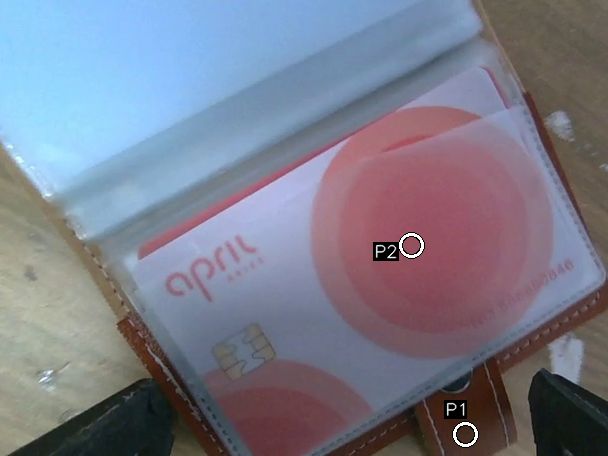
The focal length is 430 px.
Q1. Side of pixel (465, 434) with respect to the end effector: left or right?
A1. Pretty sure it's right.

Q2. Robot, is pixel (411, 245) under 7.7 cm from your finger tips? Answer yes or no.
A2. yes

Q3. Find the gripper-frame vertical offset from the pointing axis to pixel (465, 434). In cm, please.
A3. Moving 1.3 cm down aligns it.

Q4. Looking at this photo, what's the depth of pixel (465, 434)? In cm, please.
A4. About 10.3 cm.

